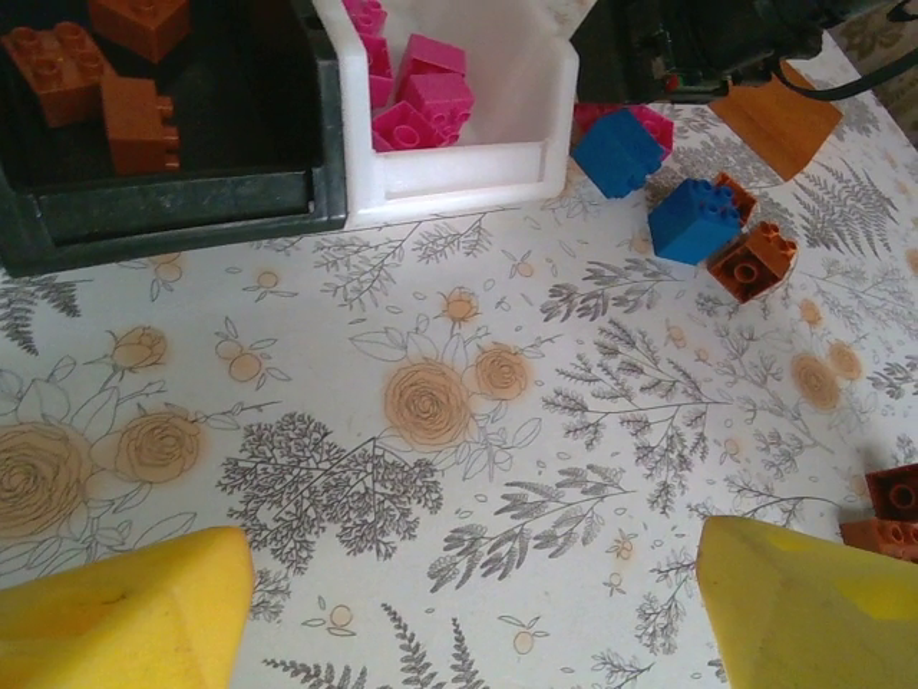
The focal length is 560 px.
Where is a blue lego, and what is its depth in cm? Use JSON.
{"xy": [696, 221], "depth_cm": 31.7}
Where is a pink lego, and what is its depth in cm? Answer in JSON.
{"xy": [441, 96], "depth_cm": 28.4}
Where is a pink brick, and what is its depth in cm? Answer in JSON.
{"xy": [428, 56], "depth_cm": 29.4}
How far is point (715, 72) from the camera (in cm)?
28.2
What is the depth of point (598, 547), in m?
0.249
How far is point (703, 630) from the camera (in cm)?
24.9
